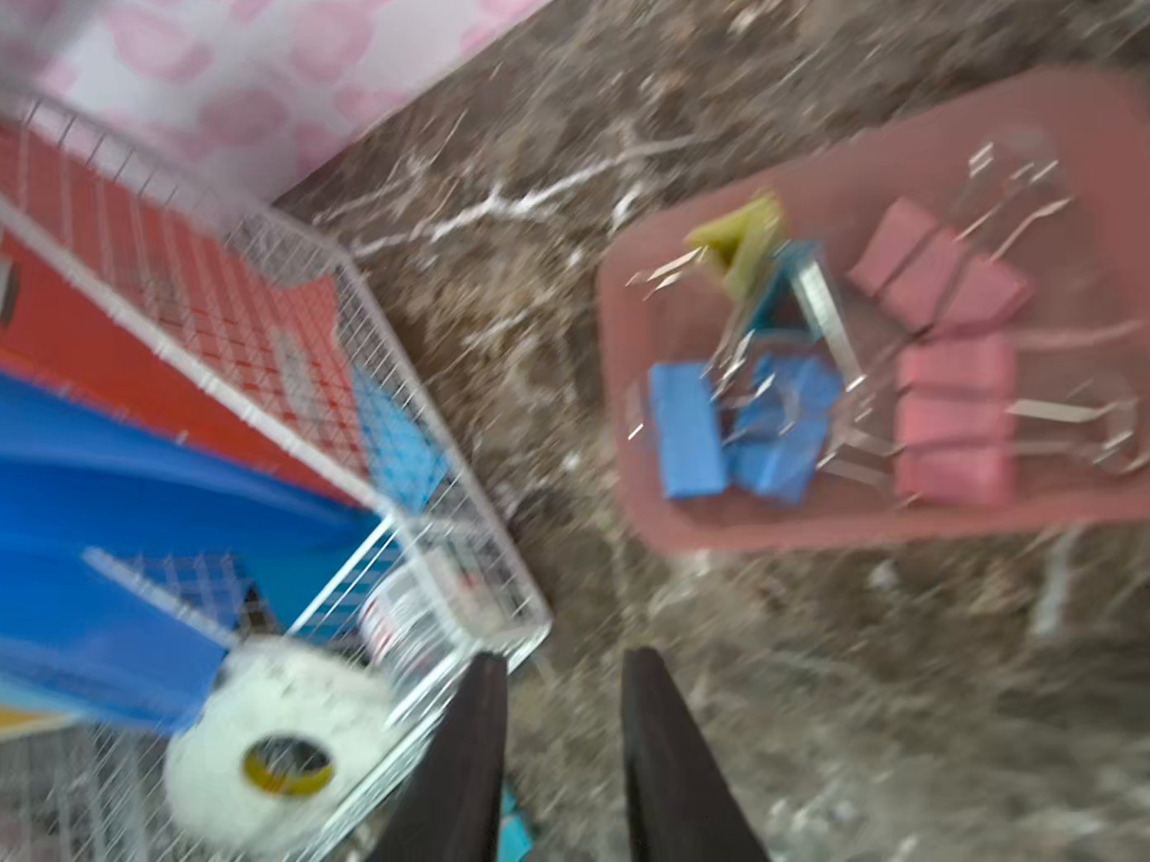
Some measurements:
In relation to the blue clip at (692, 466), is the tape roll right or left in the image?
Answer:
Left
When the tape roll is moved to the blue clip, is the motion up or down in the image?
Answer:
Up
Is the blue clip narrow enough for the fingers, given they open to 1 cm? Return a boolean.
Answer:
False
